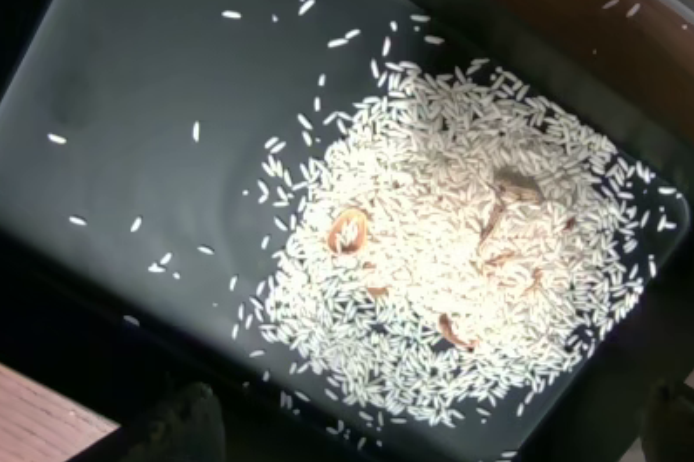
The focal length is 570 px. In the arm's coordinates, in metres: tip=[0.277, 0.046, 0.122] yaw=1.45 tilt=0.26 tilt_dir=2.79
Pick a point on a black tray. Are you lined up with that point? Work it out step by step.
Black tray: pixel (30, 300)
Where the gripper would land: (405, 234)
Offset right in the image ≈ -0.142 m
Offset up in the image ≈ -0.025 m
Image right, in the arm's axes = (cos(yaw), sin(yaw)) = (cos(1.45), sin(1.45)) = (0.121, 0.993)
Image up, in the arm's axes = (-sin(yaw), cos(yaw)) = (-0.993, 0.121)
Move = offset right * image right + offset up * image up = -0.142 * (0.121, 0.993) + (-0.025) * (-0.993, 0.121) = (0.008, -0.144) m
Goal = tip + move = (0.277, 0.046) + (0.008, -0.144) = (0.285, -0.098) m
Length of the move = sqrt(0.008^2 + (-0.144)^2) = 0.144 m
Lined up (within 0.02 m)? 0.144 >= 0.02, so no
